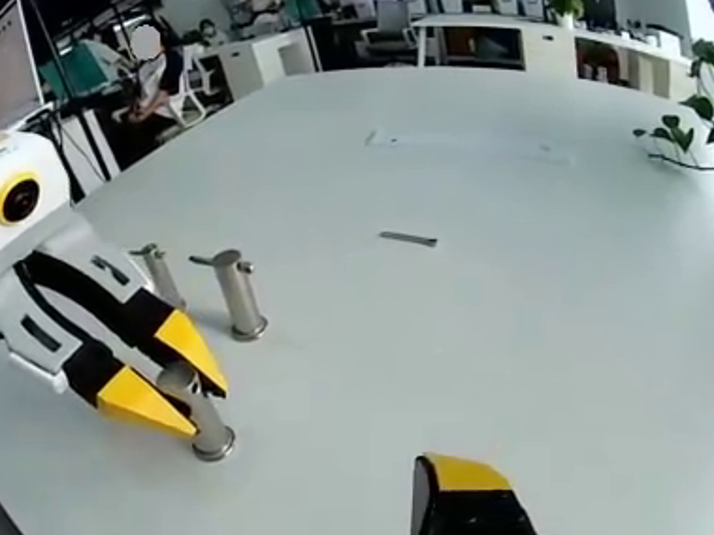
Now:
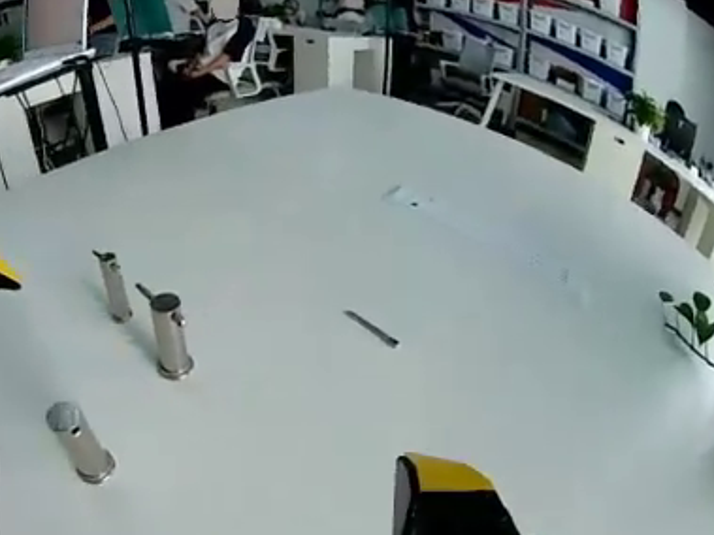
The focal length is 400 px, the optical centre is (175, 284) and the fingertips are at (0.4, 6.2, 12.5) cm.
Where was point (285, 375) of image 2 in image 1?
[353, 298]
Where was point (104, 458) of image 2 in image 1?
[224, 432]
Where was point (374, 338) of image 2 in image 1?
[414, 245]
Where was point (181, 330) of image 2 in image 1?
[249, 281]
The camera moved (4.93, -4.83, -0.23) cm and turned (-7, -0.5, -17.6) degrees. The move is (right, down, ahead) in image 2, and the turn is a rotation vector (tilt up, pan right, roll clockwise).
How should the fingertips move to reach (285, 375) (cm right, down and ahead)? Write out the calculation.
In image 1: (353, 298)
Lens distortion: small
Corrected for the turn = (353, 298) rotated by (7, 0.5, 17.6) degrees = (351, 304)
Disparity in y = 304 - 375 = -71 px
Pixels from centre = 304 - 284 = 20 px
Depth = (focal length * move down - pixels from centre * move ahead) / disparity = (400 * (-4.83) - 20 * (-0.23)) / (-71) = (-1932 - (-4.6)) / (-71) = -1927.4 / (-71) = 27.1 cm
Right of the camera: about 7.8 cm
Down from the camera: about 6.5 cm
From the fingertips = (right, down, depth) - fingertips = (7.8, 6.5, 27.1) - (0.4, 6.2, 12.5) = (7.4, 0.3, 14.6) cm
If I closed now, would that point be between the fingertips? no
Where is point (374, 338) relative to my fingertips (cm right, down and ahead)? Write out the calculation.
In image 1: (414, 245)
Lens distortion: noticeable, but triangulation still works here
Corrected for the turn = (414, 245) rotated by (7, 0.5, 17.6) degrees = (429, 272)
Disparity in y = 272 - 338 = -66 px
Pixels from centre = 272 - 284 = -12 px
Depth = (focal length * move down - pixels from centre * move ahead) / disparity = (400 * (-4.83) - (-12) * (-0.23)) / (-66) = (-1932 - 2.76) / (-66) = -1934.76 / (-66) = 29.3 cm
Right of the camera: about 16.1 cm
Down from the camera: about 4.4 cm
From the fingertips = (right, down, depth) - fingertips = (16.1, 4.4, 29.3) - (0.4, 6.2, 12.5) = (15.7, -1.8, 16.8) cm
If I closed now, would that point be between the fingertips? no
